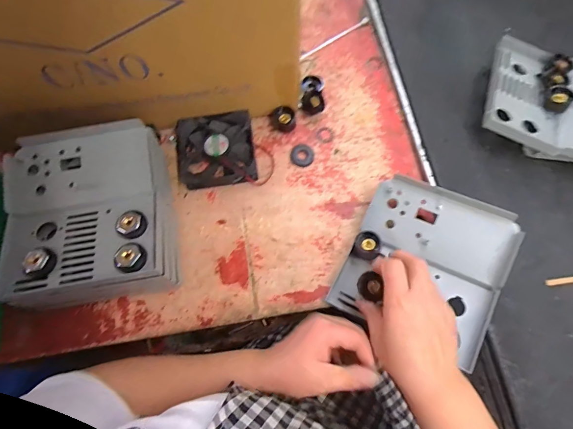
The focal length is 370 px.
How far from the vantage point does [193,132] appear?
48.7cm

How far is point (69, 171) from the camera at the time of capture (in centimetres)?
41.3

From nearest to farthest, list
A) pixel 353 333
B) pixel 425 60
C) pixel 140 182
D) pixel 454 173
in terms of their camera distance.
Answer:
1. pixel 353 333
2. pixel 140 182
3. pixel 454 173
4. pixel 425 60

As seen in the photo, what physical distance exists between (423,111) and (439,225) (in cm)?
16.2

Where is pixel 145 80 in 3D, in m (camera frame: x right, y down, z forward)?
(-0.154, -0.147, 0.404)

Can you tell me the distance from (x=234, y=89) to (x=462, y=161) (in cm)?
29.6

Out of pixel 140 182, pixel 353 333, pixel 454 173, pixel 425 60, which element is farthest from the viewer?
pixel 425 60

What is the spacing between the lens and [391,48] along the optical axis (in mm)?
522

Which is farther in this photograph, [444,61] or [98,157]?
[444,61]

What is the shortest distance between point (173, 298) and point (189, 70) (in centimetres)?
26.1

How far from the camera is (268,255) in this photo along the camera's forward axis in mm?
444

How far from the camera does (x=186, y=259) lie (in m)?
0.450

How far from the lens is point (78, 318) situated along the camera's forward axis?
43.4cm

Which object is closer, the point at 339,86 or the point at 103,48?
the point at 103,48

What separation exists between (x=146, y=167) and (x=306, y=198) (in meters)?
0.190

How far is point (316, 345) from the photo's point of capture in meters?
0.335

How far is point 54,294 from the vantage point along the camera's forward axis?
37.5cm

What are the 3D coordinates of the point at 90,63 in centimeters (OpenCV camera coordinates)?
(-19.7, -15.2, 37.3)

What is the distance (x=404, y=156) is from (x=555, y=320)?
0.244 meters

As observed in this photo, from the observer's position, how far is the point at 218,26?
1.229 ft

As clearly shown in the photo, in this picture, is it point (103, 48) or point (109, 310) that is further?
point (109, 310)

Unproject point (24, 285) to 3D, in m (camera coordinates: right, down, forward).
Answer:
(-0.263, 0.071, 0.373)

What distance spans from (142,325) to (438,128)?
1.444ft
